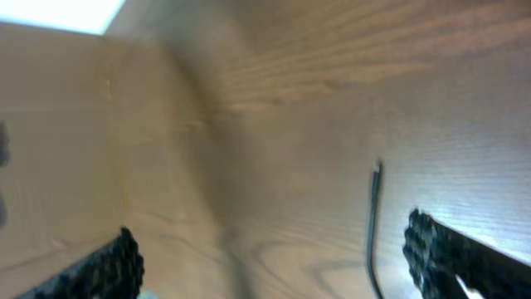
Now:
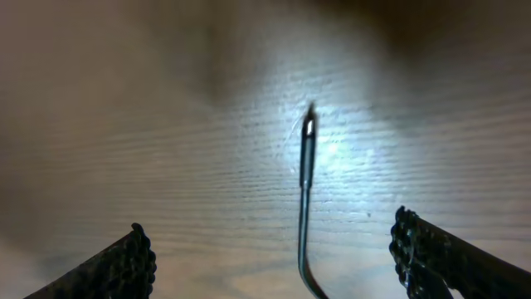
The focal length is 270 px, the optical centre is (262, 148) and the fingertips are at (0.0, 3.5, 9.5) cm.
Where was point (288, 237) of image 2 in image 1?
[363, 241]
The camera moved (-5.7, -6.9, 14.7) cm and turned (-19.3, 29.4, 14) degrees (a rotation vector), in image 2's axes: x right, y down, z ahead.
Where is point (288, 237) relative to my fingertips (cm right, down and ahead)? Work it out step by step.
Same point in image 1: (363, 241)
Lens distortion: small
With the camera's turn undone = (363, 241) rotated by (19.3, -29.4, -14) degrees = (225, 135)
Disparity in y = 135 - 237 = -102 px
Pixels from centre = 135 - 148 = -13 px
Depth = (focal length * move down - pixels from centre * move ahead) / disparity = (270 * (-6.9) - (-13) * 14.7) / (-102) = (-1863 - (-191.1)) / (-102) = -1671.9 / (-102) = 16.4 cm
Right of the camera = (x - centre x) * depth / focal length = (288 - 262) * 16.4 / 270 = 1.6 cm
Down from the camera = (y - centre y) * depth / focal length = (237 - 148) * 16.4 / 270 = 5.4 cm
From the fingertips = (right, down, depth) - fingertips = (1.6, 5.4, 16.4) - (0.0, 3.5, 9.5) = (1.6, 1.9, 6.9) cm
If I closed now, would that point be between the fingertips? no
